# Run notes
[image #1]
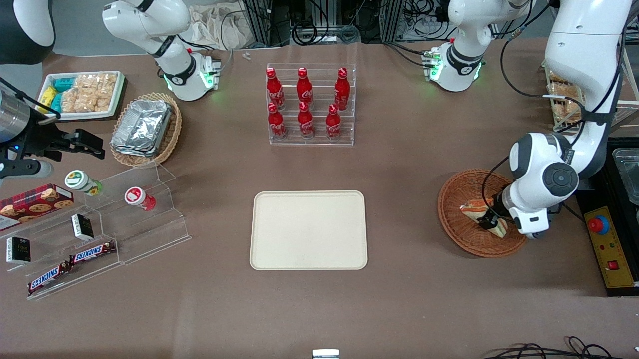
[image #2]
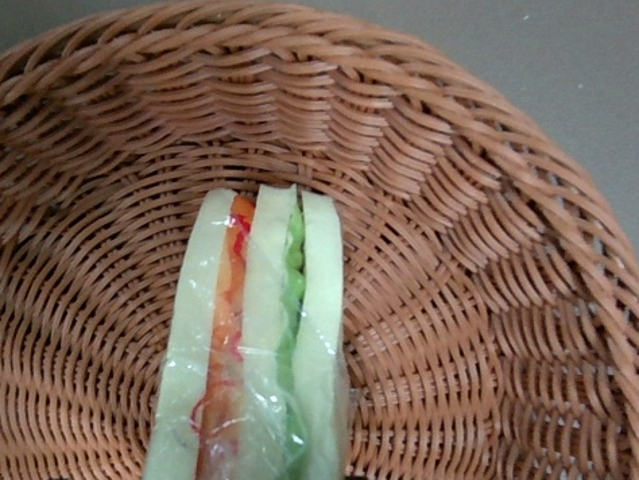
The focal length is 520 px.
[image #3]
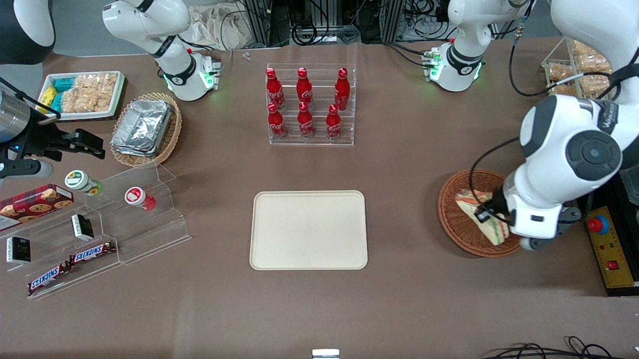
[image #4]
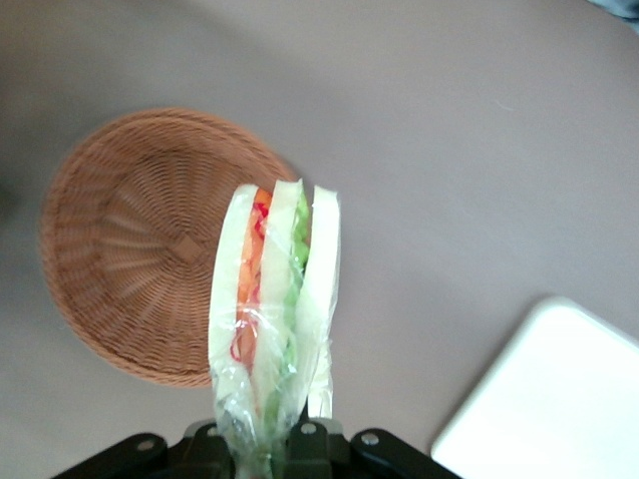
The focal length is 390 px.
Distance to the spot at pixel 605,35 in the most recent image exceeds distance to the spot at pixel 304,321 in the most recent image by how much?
The spot at pixel 605,35 in the most recent image is 26.6 centimetres farther back.

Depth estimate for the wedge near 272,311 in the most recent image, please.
Its depth is about 13.5 centimetres.

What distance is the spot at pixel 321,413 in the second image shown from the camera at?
13.8 centimetres or so.

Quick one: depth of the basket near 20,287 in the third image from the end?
The depth is 19.5 centimetres.

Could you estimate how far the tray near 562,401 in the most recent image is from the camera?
About 45.5 centimetres from the camera.

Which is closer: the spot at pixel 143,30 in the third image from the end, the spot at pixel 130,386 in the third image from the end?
The closer one is the spot at pixel 143,30 in the third image from the end.

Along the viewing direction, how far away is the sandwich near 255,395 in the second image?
Looks like 13.6 centimetres.

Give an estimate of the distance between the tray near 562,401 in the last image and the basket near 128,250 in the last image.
Approximately 53.6 centimetres.

